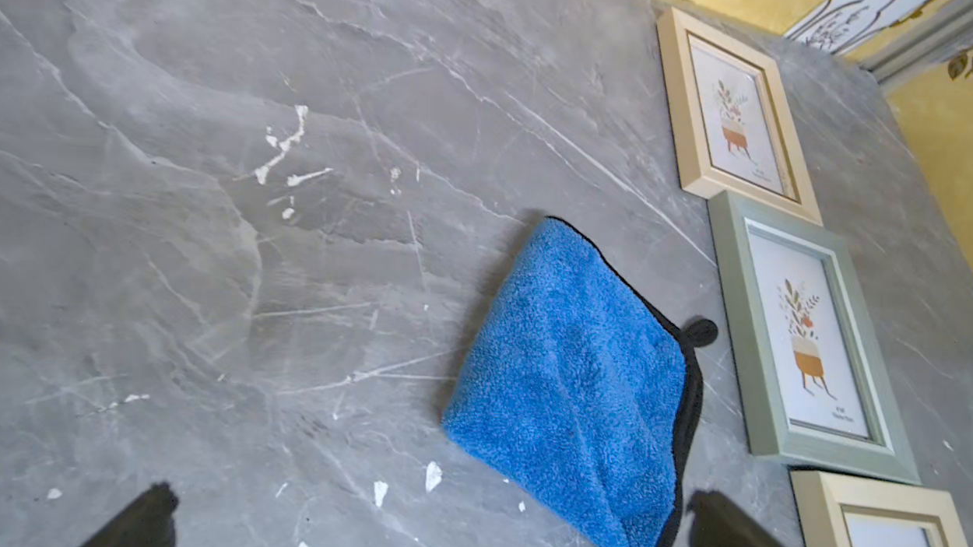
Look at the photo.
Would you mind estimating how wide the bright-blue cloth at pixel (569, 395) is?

around 14.8 cm

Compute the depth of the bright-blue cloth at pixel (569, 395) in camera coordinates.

around 29.7 cm

